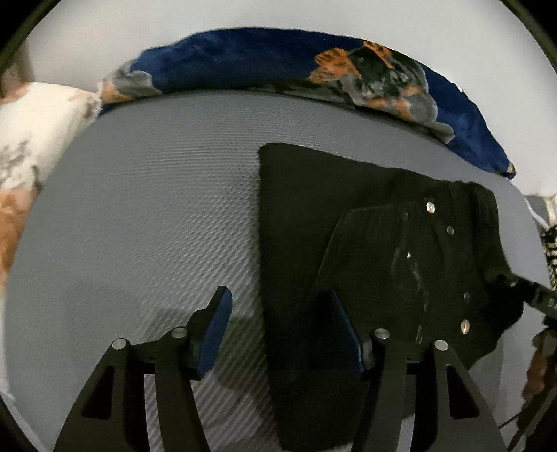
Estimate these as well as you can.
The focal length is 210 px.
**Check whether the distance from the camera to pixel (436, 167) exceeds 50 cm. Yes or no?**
no

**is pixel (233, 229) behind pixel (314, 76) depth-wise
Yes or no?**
no

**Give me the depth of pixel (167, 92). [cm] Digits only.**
26.6

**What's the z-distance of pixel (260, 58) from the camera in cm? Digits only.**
22.2

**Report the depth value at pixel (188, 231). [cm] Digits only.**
16.6

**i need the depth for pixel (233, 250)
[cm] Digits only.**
16.2

